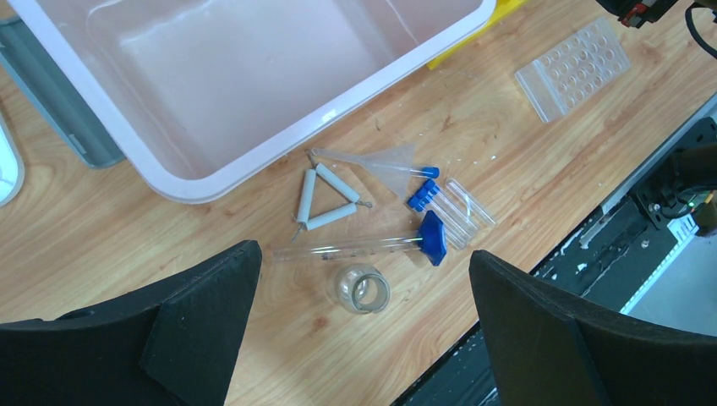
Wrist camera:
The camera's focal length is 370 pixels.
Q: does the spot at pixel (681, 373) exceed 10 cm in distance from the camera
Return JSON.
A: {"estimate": false}
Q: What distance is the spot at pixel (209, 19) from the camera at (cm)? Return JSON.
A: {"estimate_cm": 36.0}
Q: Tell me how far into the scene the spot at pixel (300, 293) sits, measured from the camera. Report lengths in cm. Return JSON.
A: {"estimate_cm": 36.6}
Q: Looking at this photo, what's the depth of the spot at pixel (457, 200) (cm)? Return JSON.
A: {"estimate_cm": 42.1}
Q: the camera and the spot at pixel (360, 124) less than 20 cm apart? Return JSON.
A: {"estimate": false}
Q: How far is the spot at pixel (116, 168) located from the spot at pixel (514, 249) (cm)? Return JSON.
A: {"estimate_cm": 42.8}
